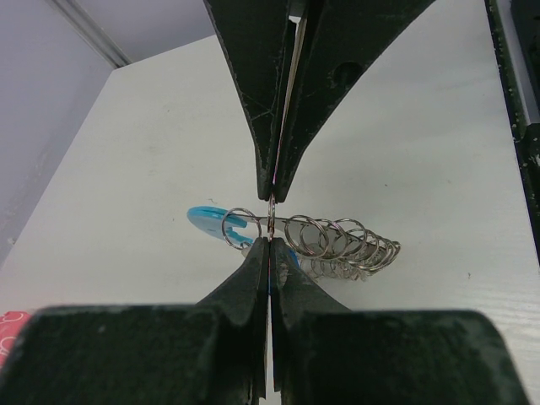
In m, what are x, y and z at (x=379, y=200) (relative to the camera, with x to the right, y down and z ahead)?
(0.097, -0.001, 0.307)

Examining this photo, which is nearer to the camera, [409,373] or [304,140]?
[409,373]

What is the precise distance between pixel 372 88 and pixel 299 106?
0.32 m

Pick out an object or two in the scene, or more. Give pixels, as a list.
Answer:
- keyring (337, 240)
- light blue segment (207, 219)

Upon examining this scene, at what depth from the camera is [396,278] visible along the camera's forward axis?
0.872 ft

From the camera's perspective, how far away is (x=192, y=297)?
33.9cm

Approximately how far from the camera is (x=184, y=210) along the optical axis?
0.41m

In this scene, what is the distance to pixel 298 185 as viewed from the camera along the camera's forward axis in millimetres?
354

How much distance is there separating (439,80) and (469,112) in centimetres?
5.6

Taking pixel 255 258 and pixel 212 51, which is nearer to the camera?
pixel 255 258

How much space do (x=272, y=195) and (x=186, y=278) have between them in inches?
9.59

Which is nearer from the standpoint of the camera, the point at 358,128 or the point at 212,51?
the point at 358,128

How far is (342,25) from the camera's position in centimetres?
7.2

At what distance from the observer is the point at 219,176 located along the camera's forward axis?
41.3 cm

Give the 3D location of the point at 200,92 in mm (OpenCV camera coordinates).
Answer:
(-121, -177, 531)

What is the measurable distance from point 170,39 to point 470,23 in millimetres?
588

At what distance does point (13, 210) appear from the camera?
0.57 metres

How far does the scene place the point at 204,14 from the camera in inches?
25.63
